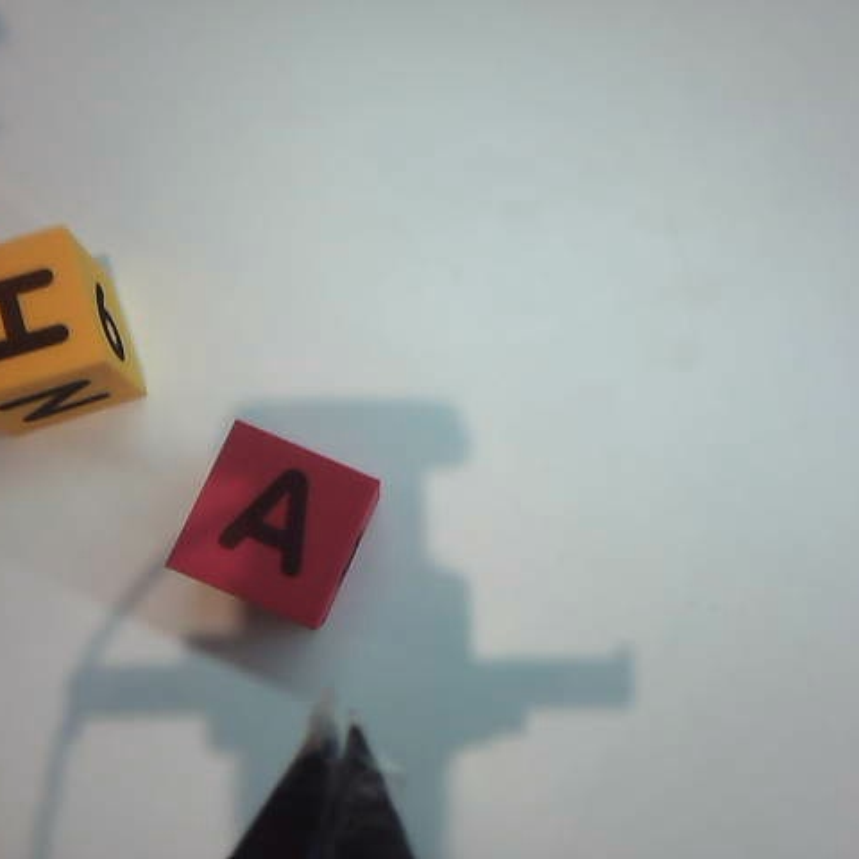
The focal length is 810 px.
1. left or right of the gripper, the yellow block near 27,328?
Looks like left.
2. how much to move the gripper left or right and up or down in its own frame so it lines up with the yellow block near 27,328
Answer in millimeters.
Move 120 millimeters to the left and 29 millimeters down.
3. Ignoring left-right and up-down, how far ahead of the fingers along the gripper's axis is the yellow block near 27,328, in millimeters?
About 177 millimeters, forward only.
